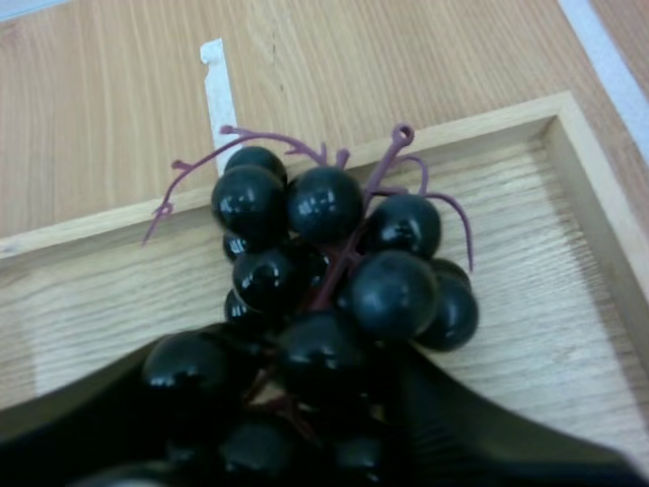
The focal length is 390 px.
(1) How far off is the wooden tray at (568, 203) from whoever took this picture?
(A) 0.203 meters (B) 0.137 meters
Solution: B
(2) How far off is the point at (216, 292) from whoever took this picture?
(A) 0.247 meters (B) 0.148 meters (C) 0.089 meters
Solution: B
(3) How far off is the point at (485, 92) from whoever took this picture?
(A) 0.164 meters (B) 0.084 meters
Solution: A
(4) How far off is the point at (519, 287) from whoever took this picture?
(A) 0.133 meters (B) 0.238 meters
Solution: A
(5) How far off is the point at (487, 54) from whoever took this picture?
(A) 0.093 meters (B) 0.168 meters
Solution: B
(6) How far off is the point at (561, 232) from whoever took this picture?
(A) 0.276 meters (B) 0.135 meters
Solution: B
